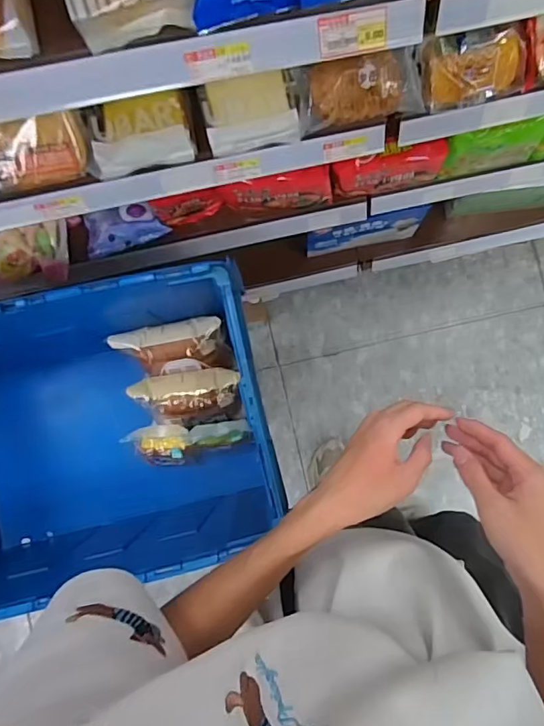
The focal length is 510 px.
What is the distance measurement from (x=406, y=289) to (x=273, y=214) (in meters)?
0.57

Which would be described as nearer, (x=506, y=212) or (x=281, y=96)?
(x=281, y=96)

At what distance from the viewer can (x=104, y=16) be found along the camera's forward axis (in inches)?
18.77

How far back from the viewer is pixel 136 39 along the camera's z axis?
0.50 meters

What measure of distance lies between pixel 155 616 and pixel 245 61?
1.667ft

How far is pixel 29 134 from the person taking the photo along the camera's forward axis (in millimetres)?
669

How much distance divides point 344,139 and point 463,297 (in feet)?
2.62

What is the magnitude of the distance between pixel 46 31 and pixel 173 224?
448 mm

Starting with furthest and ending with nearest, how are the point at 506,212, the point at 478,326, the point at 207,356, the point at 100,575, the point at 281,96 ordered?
the point at 478,326, the point at 506,212, the point at 207,356, the point at 281,96, the point at 100,575

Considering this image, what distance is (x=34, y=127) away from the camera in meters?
0.67

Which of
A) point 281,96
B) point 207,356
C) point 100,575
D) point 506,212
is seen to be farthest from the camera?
point 506,212

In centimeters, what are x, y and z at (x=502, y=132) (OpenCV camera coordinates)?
(39.2, -38.8, 82.3)

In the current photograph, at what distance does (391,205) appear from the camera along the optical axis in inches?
38.88

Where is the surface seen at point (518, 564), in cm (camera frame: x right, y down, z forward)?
(19.3, 15.7, 37.0)

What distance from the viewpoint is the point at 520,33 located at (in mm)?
637

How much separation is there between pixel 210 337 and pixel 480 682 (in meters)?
0.68

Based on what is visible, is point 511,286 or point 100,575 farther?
point 511,286

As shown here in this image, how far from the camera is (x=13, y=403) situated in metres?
1.09

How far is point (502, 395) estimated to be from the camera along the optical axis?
1.34m

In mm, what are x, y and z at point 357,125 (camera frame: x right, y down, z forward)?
(123, -327, 703)

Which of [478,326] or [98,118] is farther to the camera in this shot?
[478,326]

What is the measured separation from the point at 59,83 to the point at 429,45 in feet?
1.46

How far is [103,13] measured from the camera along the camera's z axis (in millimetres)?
474
